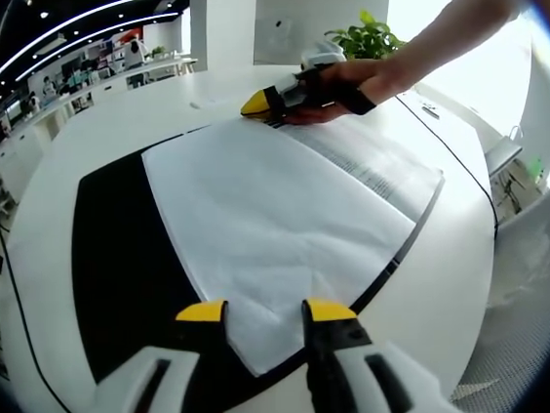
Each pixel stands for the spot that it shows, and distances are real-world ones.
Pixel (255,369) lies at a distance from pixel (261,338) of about 2.1cm.
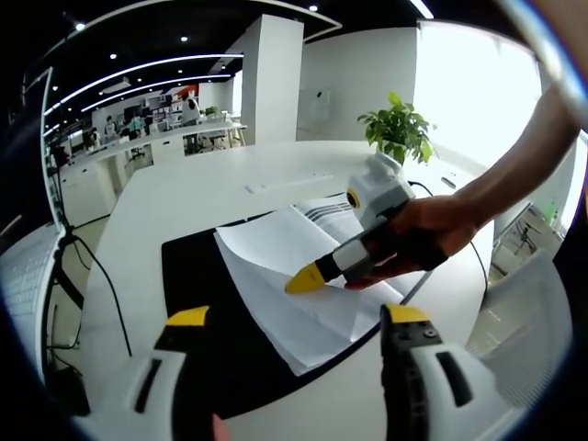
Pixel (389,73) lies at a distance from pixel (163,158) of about 316.2cm.
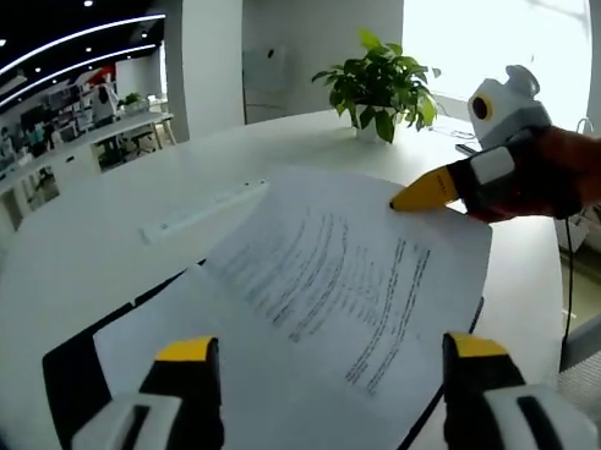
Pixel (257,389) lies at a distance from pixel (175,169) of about 63.8cm.
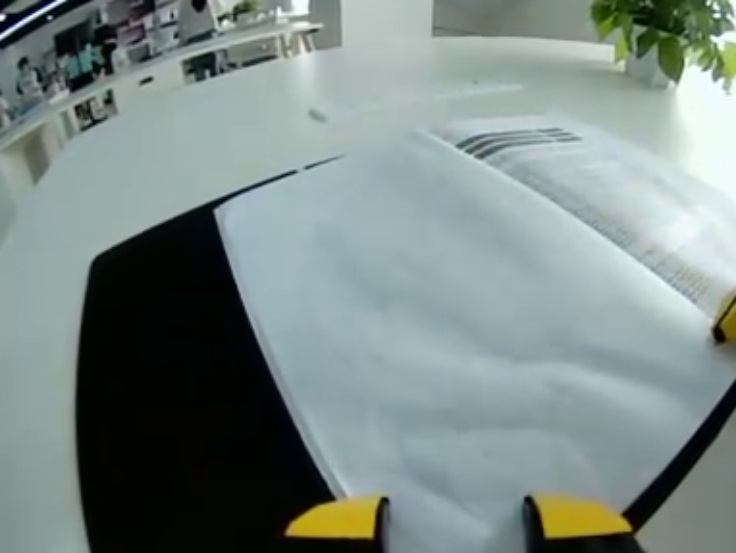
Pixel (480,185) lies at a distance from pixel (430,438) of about 17.8cm.
